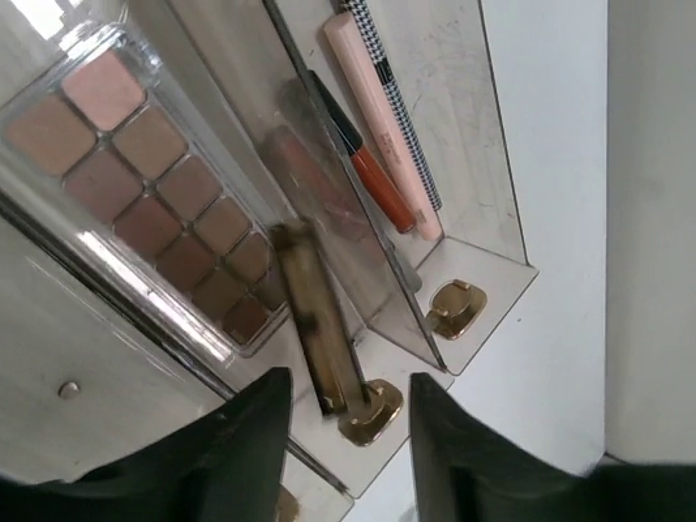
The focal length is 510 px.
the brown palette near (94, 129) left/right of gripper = left
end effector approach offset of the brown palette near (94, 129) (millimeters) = 65
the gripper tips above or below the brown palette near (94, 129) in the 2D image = below
